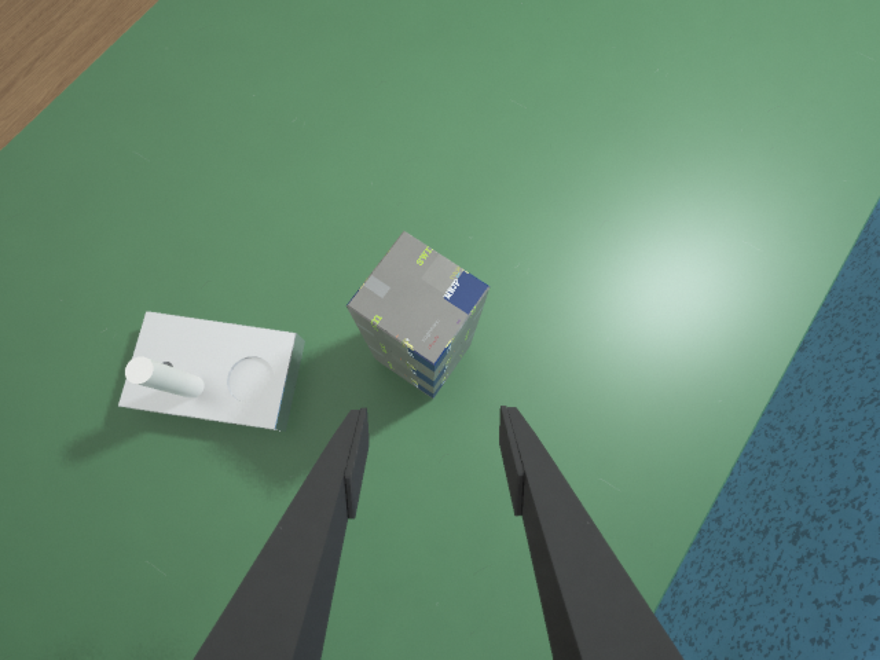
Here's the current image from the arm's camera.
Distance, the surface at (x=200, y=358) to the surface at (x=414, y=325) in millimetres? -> 181
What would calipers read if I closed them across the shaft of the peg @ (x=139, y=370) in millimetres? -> 15
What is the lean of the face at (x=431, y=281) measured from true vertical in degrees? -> 90
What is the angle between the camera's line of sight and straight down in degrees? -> 14
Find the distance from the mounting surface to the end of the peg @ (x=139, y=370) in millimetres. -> 64
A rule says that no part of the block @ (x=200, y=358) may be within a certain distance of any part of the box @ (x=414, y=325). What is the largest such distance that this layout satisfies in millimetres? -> 52
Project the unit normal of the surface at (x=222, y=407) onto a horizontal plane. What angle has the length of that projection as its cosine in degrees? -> 90
